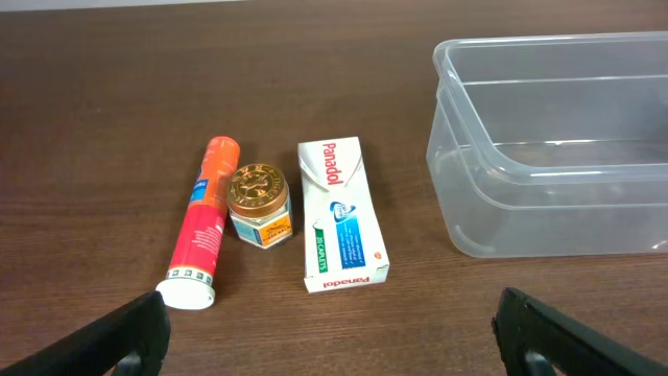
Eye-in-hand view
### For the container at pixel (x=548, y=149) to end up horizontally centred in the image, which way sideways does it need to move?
left

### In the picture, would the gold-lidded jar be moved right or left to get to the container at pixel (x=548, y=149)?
right

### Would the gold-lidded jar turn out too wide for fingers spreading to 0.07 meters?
no

